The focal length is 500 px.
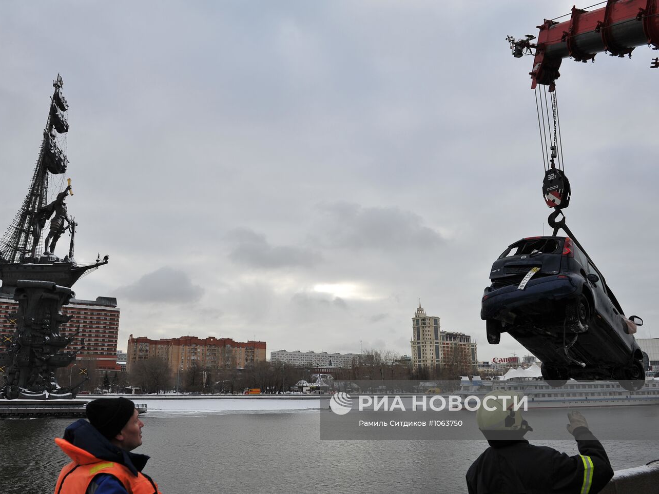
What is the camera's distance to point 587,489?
3.59m

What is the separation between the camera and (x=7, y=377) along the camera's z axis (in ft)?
172

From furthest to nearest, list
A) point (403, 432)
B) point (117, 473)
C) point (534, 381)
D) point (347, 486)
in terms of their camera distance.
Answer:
1. point (534, 381)
2. point (403, 432)
3. point (347, 486)
4. point (117, 473)

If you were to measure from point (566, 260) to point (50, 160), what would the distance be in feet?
237

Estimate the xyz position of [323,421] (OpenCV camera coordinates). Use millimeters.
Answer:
(-671, 19853, 57061)

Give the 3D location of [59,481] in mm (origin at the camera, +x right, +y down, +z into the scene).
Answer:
(-1720, 1493, 3162)

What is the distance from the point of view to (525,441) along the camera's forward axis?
3.80m

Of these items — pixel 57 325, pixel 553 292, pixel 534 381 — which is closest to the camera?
pixel 553 292

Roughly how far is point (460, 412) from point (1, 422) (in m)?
56.4

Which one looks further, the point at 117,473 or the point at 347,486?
the point at 347,486

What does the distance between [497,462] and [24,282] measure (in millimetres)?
60444

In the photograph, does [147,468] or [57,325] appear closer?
[147,468]

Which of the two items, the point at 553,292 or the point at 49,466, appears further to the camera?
the point at 49,466

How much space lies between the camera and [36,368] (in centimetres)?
5361

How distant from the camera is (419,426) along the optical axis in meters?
55.3

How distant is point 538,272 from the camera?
27.0ft

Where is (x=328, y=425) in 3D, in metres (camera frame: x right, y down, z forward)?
(-0.13, 18.40, 51.66)

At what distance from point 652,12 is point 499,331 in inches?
434

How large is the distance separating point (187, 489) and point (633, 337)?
17234 mm

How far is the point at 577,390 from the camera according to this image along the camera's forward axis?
260 feet

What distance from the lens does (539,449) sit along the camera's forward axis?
146 inches

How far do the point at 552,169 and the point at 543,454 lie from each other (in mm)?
9776

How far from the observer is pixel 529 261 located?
27.7 feet
